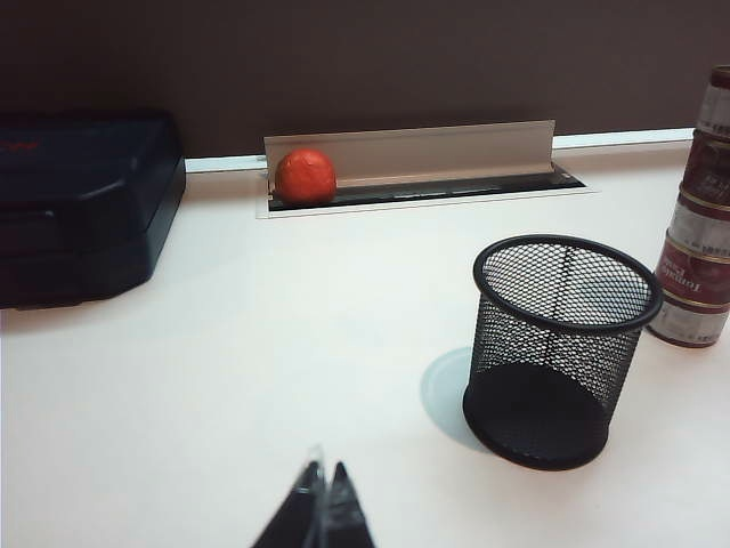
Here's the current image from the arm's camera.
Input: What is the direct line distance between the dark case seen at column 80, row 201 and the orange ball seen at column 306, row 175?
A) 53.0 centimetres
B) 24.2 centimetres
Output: B
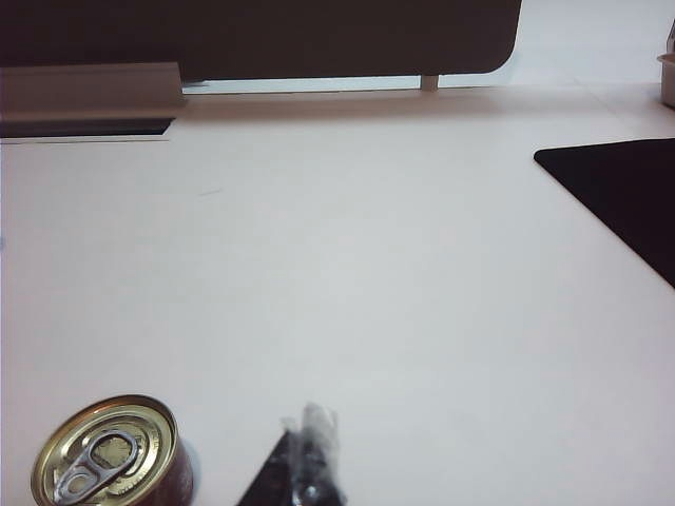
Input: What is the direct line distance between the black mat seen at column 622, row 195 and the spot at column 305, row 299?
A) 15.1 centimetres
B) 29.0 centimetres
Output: B
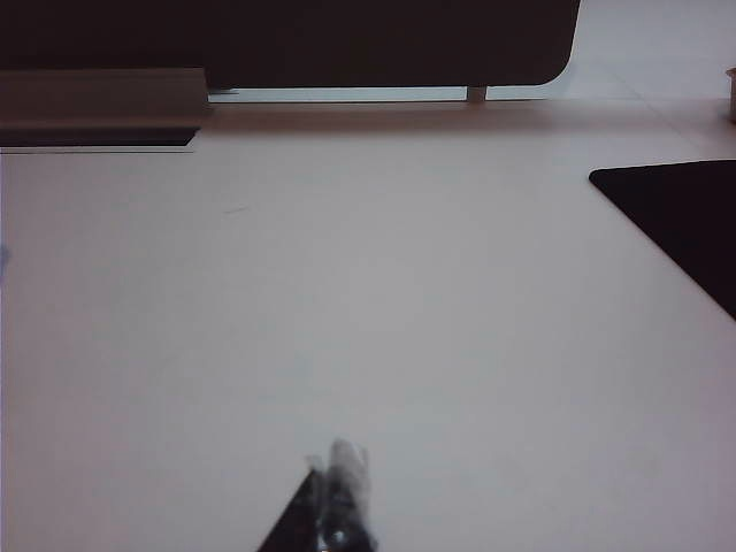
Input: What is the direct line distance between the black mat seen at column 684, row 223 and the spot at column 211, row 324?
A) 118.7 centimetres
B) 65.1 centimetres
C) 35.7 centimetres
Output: C
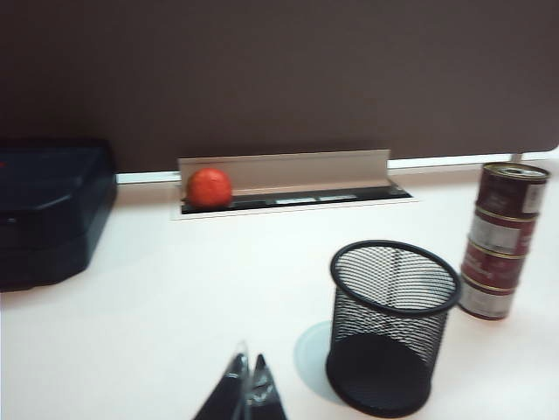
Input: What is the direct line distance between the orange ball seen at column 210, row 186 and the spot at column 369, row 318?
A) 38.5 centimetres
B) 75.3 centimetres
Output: A
